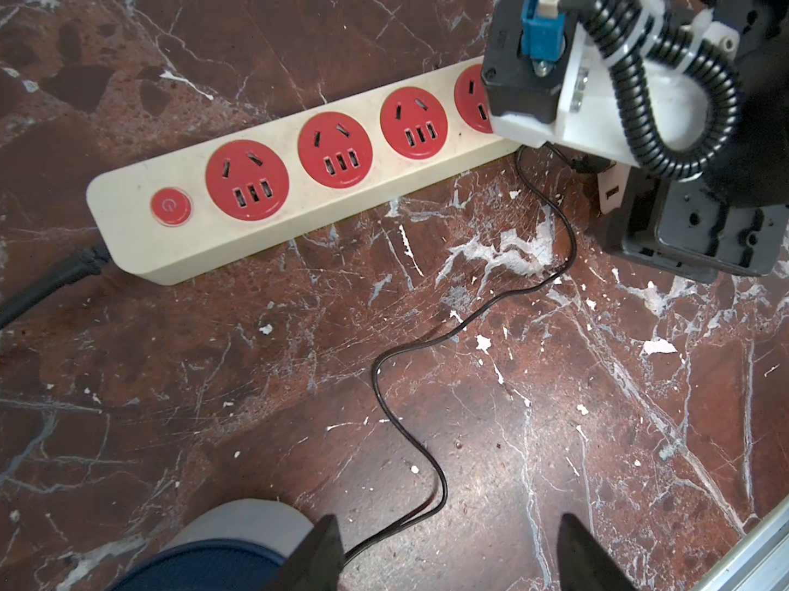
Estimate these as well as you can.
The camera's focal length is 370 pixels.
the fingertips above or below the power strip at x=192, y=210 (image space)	below
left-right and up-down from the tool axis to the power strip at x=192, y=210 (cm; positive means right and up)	-11.9, 5.6
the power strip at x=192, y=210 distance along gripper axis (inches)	4.5
